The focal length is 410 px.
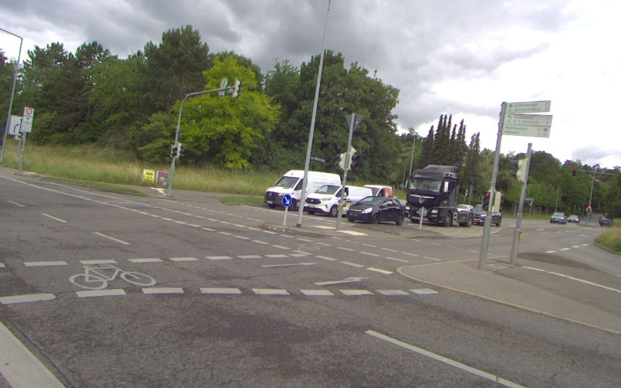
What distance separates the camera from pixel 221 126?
39948 mm

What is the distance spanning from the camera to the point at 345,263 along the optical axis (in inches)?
347

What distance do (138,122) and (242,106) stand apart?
1073cm

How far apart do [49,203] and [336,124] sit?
3877 centimetres

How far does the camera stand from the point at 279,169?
4659 centimetres

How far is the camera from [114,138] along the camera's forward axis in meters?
42.1

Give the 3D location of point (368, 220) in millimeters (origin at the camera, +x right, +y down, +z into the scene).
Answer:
(2954, 1279, 20988)

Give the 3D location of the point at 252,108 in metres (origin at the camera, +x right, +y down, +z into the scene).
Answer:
(-6.03, -8.58, 43.35)

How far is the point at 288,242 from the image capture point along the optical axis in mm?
11137

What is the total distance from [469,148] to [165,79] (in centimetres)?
5605

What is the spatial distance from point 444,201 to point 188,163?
27122 millimetres

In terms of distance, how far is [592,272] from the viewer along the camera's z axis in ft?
38.4

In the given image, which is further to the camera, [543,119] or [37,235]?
[543,119]

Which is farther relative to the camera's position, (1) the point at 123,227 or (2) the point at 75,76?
(2) the point at 75,76

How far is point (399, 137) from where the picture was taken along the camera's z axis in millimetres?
63877

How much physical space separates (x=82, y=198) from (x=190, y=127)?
25.9 metres

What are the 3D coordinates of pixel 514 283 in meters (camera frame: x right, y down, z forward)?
(4.24, 1.77, 8.53)

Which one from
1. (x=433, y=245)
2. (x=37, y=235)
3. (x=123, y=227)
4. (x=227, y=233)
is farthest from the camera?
(x=433, y=245)

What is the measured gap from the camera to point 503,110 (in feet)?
32.3

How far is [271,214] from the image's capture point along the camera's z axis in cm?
2091

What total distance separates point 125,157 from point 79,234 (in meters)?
40.3

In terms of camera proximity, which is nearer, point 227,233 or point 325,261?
point 325,261

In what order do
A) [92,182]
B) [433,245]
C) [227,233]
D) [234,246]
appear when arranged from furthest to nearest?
[92,182]
[433,245]
[227,233]
[234,246]
